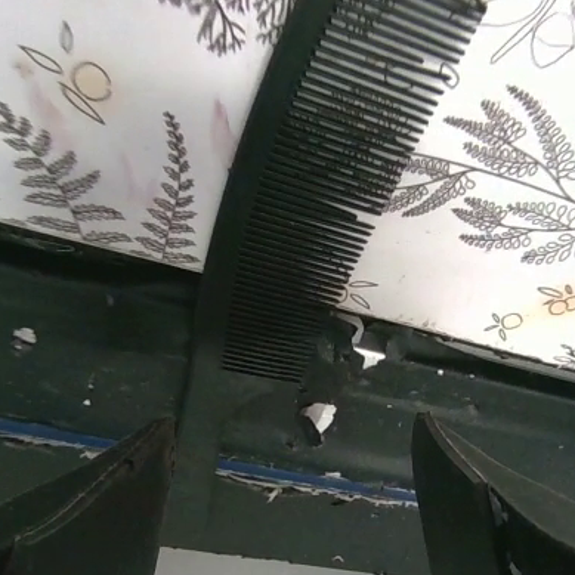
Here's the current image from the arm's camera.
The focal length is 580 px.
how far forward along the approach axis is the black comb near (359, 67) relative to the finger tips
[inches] Approximately 1.5 in.
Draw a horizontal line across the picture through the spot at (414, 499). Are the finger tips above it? Yes.
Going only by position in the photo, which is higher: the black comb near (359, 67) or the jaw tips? In the photo, the black comb near (359, 67) appears higher than the jaw tips.
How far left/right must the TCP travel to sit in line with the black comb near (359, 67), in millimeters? Probably 13 mm to the right.
